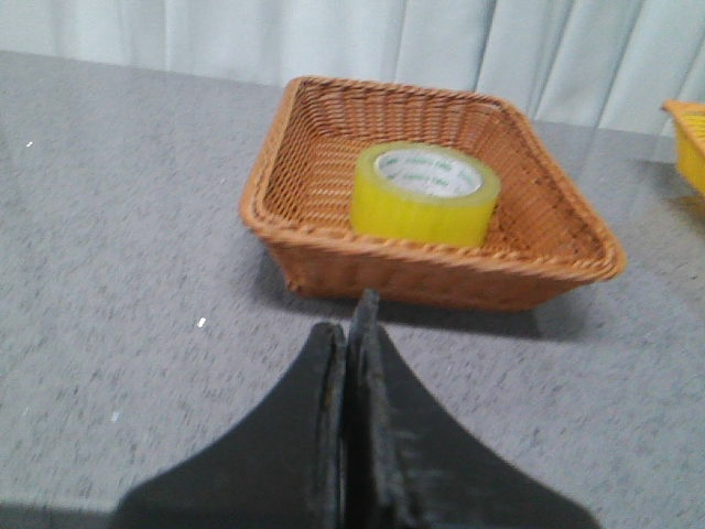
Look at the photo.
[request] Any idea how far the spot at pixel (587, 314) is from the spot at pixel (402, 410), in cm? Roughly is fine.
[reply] around 35 cm
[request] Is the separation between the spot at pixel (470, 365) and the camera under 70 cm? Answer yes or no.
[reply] yes
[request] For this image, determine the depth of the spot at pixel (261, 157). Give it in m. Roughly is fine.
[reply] around 0.40 m
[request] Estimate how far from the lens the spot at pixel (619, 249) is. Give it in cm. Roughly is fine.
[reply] around 34 cm
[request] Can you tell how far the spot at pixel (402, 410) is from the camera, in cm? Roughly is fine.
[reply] around 8 cm
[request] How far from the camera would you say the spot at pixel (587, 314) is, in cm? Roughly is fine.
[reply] around 39 cm
